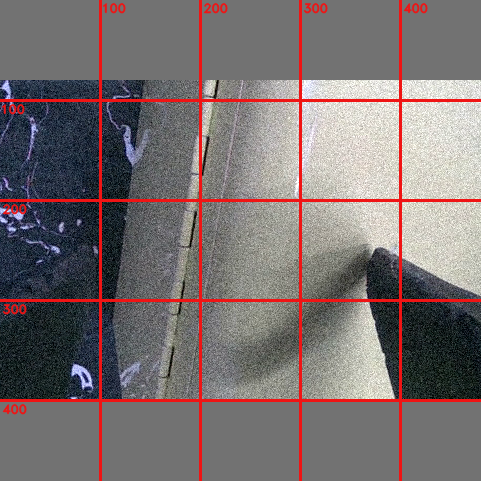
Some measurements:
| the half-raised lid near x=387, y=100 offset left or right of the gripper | 5 cm right |
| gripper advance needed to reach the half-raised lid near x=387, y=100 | 3 cm |
